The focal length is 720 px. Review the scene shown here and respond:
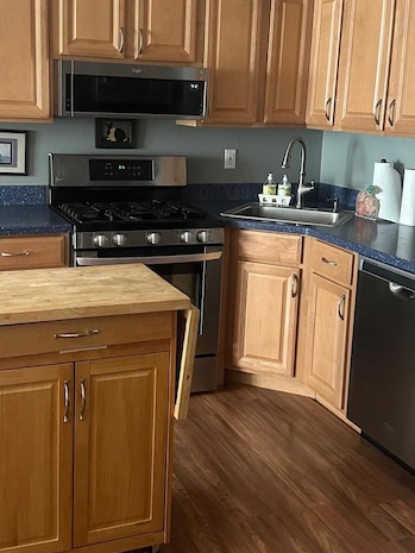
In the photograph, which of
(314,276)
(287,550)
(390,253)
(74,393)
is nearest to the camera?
(74,393)

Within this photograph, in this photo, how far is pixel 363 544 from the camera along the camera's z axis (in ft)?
8.69

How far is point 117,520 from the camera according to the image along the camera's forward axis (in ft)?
7.72

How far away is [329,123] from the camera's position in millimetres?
3985

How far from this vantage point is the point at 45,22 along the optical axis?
3445mm

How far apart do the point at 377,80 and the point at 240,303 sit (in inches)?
53.2

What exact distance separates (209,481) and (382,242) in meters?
1.31

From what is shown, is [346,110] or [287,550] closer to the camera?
[287,550]

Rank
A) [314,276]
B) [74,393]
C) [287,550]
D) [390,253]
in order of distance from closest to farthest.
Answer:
[74,393] < [287,550] < [390,253] < [314,276]

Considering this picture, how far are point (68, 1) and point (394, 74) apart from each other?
164 centimetres

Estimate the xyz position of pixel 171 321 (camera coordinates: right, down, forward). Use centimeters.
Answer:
(-11, 14, 227)

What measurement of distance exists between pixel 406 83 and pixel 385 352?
1.27 metres

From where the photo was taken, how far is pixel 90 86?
11.7 feet

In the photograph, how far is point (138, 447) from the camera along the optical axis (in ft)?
7.56

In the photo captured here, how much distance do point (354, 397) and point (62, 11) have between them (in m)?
2.33

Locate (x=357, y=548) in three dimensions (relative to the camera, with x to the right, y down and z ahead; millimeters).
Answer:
(528, 958, 2620)

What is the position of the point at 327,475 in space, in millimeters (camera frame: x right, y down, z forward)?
(507, 836, 3115)

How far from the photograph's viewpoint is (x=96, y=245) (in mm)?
3491

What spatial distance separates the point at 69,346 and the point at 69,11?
2.07 metres

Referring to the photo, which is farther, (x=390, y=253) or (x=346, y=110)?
(x=346, y=110)

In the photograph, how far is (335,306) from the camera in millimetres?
3472

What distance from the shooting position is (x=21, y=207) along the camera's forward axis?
12.6 feet

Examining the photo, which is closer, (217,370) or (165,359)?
(165,359)
